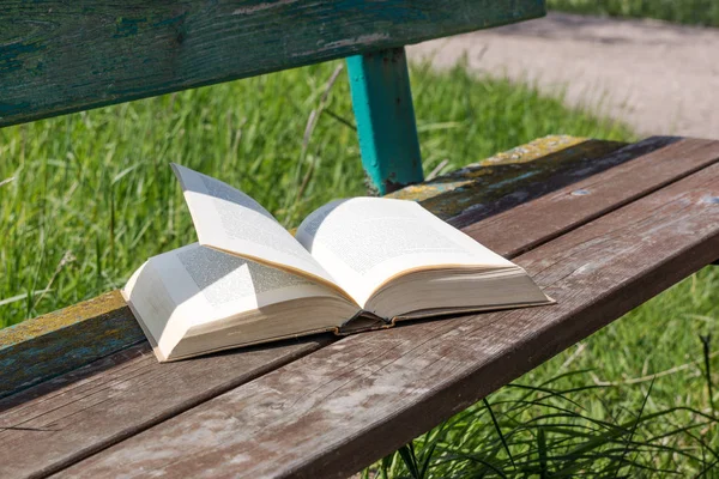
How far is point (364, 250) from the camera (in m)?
1.348
